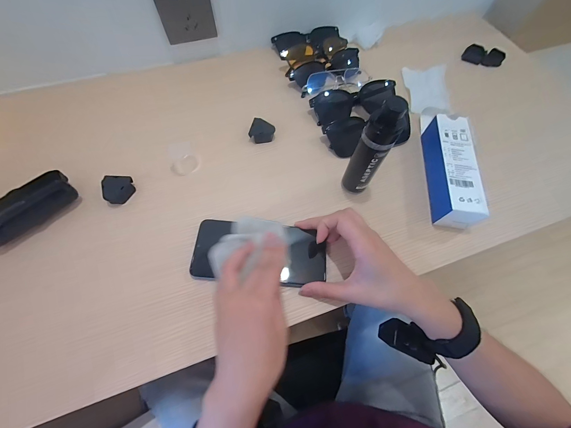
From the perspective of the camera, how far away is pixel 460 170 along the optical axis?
31.6cm

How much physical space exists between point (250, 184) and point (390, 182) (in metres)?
0.225

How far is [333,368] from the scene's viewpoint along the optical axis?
55.6 cm

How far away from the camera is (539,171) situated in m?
0.547

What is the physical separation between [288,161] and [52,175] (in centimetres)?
32.7

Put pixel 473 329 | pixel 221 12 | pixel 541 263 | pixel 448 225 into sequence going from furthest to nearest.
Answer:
1. pixel 541 263
2. pixel 221 12
3. pixel 448 225
4. pixel 473 329

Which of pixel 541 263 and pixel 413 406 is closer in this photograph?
pixel 413 406

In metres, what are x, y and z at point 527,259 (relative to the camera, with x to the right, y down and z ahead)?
(1.394, 0.261, 1.400)

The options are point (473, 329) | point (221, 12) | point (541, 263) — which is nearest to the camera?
point (473, 329)

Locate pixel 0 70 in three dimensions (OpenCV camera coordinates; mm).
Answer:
(-468, -235, 398)

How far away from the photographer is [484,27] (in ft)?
1.646

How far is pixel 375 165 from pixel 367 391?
446 mm

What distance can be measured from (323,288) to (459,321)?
0.147 meters

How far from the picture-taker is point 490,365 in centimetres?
25.7

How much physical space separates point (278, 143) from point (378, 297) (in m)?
0.283

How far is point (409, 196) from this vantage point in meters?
0.350

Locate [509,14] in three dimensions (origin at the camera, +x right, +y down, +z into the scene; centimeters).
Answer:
(54.8, -48.9, 59.5)

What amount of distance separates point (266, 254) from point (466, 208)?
0.807 feet

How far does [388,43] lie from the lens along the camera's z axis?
484 millimetres

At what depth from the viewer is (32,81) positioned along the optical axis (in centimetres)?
42.8

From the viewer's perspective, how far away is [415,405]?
1.444 ft

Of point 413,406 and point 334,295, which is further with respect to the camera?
point 413,406

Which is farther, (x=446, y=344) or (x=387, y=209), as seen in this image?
(x=387, y=209)
